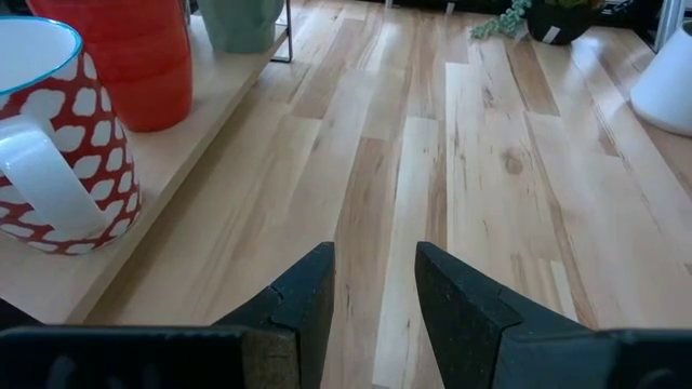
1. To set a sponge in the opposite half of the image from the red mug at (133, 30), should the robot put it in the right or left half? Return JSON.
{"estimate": "right"}
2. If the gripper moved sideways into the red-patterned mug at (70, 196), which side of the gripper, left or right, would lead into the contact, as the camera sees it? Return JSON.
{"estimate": "left"}
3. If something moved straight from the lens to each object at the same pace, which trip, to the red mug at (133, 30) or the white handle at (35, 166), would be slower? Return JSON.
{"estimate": "the red mug"}
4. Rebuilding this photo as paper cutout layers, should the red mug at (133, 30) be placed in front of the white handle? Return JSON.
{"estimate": "no"}
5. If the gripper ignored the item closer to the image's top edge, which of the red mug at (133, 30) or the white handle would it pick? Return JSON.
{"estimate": "the white handle"}
